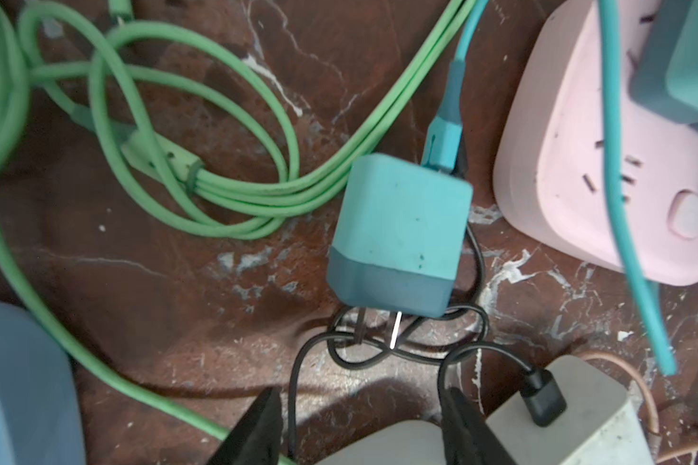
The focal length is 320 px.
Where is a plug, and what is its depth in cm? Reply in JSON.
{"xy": [540, 391], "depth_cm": 12.5}
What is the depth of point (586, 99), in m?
0.11
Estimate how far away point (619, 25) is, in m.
0.11
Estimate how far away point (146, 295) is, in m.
0.12
